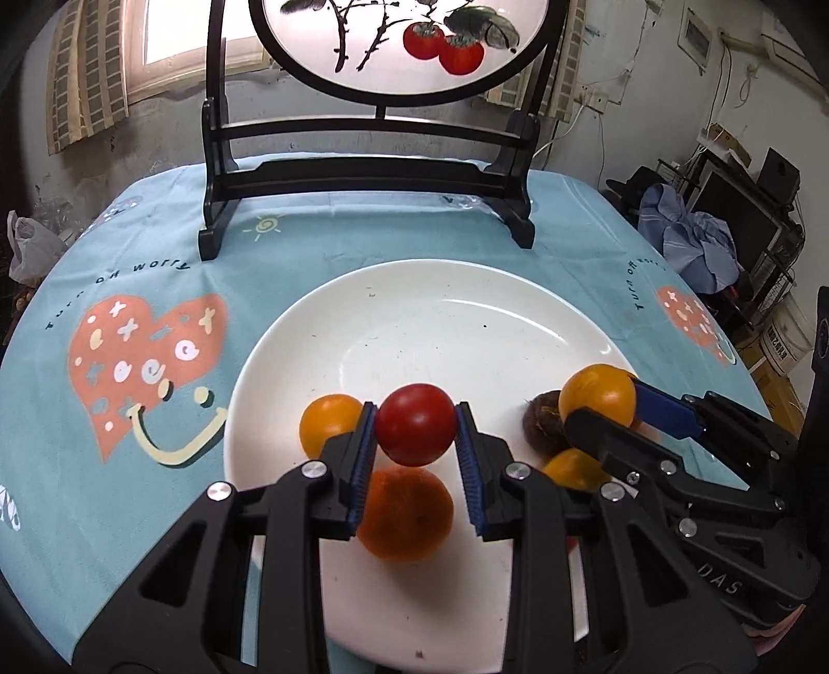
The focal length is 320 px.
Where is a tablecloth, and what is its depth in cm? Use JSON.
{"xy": [144, 342], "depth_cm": 17.0}
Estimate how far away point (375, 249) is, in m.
0.287
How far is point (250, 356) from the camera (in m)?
0.154
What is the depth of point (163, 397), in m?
0.153
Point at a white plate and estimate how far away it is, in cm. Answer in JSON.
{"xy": [415, 321], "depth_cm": 22.5}
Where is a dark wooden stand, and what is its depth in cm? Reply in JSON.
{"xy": [362, 172], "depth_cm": 31.3}
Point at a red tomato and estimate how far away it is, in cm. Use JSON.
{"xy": [415, 432], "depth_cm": 10.2}
